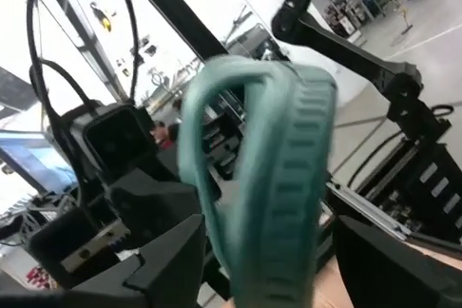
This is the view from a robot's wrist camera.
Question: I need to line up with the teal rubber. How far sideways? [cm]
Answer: 0.4 centimetres to the left.

